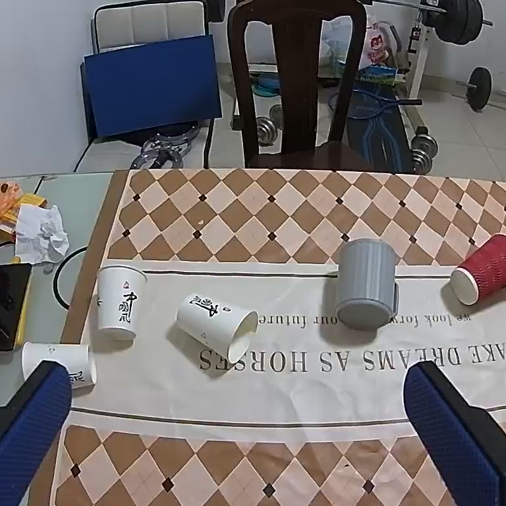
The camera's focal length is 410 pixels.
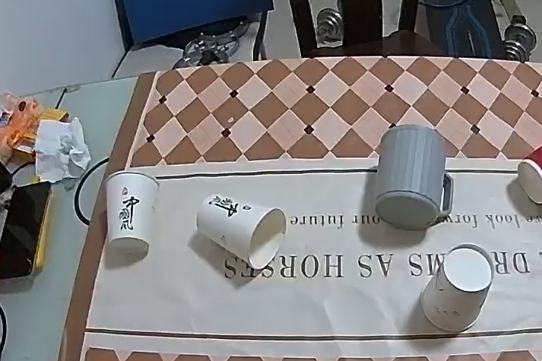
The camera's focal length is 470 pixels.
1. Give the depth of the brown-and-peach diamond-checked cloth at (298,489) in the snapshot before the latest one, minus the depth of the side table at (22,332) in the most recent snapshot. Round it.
-12 centimetres
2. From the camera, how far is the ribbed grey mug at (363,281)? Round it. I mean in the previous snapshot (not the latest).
49 centimetres
